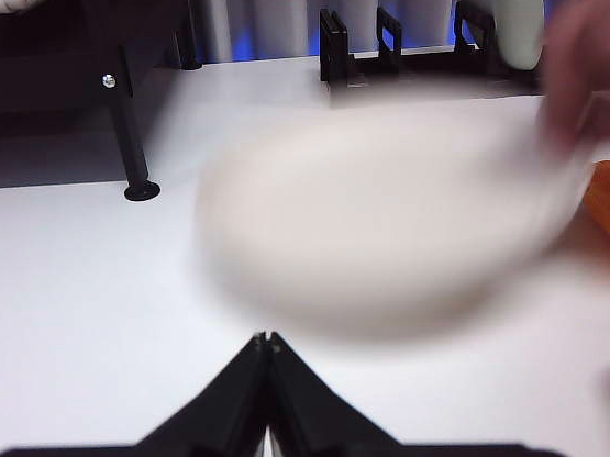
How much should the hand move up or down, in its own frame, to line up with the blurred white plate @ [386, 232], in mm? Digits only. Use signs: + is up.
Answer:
-36
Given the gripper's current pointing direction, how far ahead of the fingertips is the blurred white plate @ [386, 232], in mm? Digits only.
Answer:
206
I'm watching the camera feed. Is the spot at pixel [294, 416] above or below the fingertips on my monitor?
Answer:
below
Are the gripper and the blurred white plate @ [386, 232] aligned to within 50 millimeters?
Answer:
no
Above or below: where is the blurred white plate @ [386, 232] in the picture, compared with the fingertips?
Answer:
above
